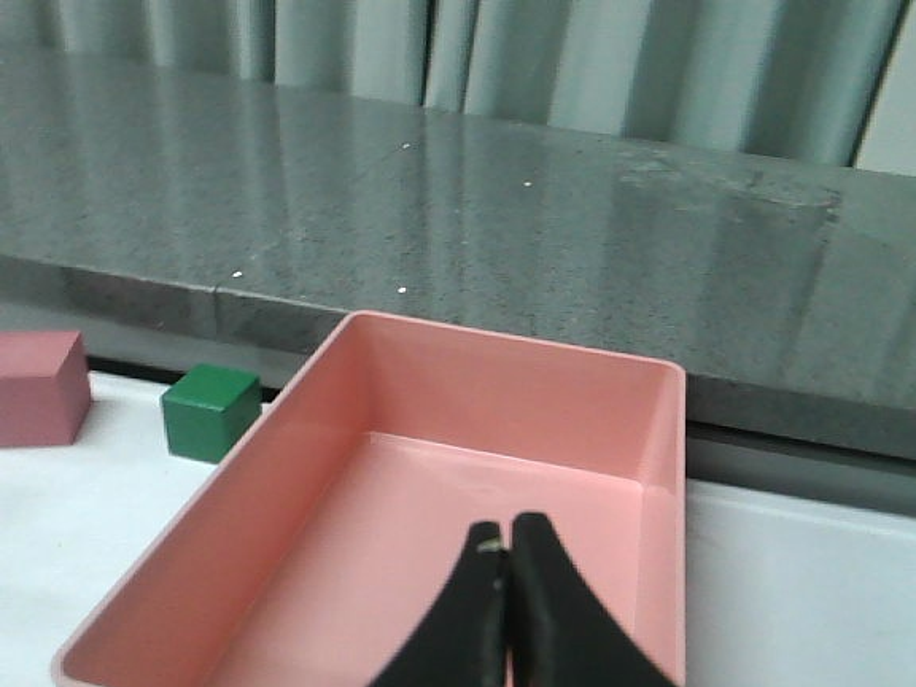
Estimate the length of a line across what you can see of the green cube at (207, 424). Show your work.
Real size ≈ 6.9 cm
Edges: (201, 460), (217, 366)
Size in pixels = √((217 − 201)² + (460 − 366)²) = 95 px
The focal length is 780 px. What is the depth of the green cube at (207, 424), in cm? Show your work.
Distance = focal length × real size / size in pixels = 780 × 6.9 / 95 = 56.7 cm
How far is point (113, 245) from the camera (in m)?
0.634
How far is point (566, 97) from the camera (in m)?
1.142
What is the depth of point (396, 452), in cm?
58.0
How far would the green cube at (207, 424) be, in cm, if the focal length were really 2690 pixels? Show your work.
Distance = focal length × real size / size in pixels = 2690 × 6.9 / 95 = 195.4 cm
